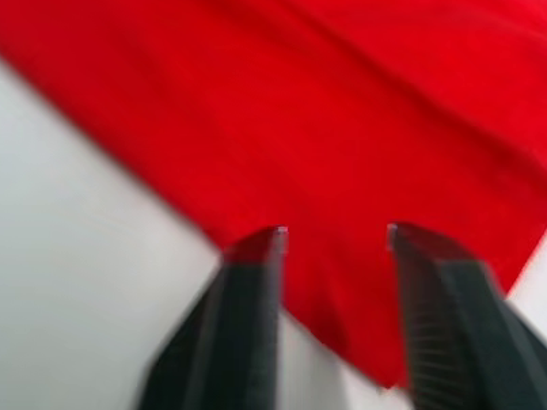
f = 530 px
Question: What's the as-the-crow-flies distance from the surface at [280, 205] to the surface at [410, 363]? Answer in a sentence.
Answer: A straight line from the surface at [280, 205] to the surface at [410, 363] would be 6cm long.

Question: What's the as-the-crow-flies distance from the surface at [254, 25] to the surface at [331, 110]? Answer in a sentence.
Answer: A straight line from the surface at [254, 25] to the surface at [331, 110] would be 4cm long.

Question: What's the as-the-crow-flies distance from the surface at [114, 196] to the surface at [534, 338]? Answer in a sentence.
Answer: A straight line from the surface at [114, 196] to the surface at [534, 338] would be 11cm long.

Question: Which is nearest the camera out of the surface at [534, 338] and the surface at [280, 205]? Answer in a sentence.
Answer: Comparing the surface at [534, 338] with the surface at [280, 205], the nearer to the camera is the surface at [534, 338].

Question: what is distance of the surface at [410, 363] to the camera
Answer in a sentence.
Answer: The range from the camera to the surface at [410, 363] is 8cm.

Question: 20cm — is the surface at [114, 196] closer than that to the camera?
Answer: Yes.

